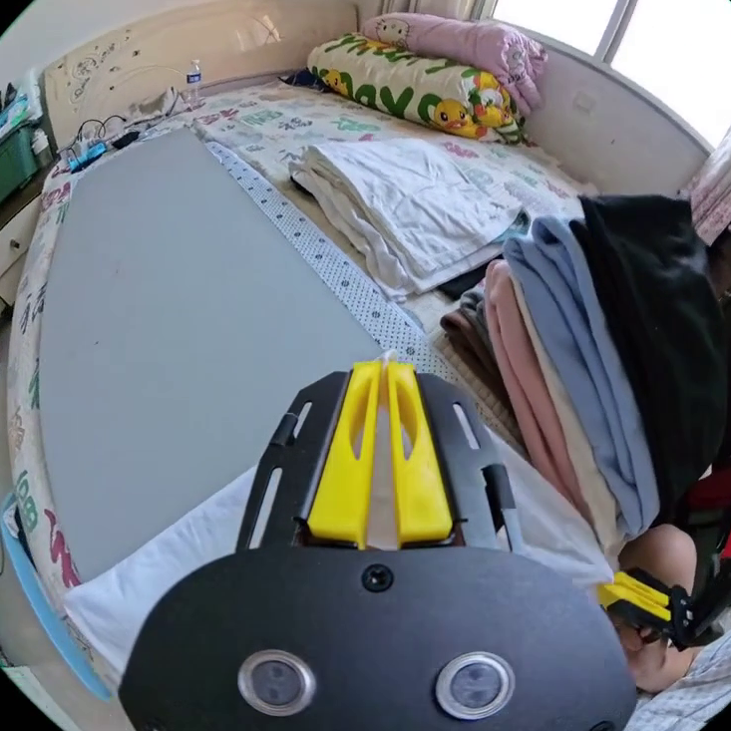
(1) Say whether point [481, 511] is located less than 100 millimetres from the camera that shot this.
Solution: yes
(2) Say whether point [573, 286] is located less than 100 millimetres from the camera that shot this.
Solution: no
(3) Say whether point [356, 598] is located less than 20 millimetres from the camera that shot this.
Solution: no
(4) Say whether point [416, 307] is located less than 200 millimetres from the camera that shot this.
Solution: no
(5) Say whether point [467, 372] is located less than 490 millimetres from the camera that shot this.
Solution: yes
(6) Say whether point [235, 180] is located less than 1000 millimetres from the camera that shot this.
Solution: yes
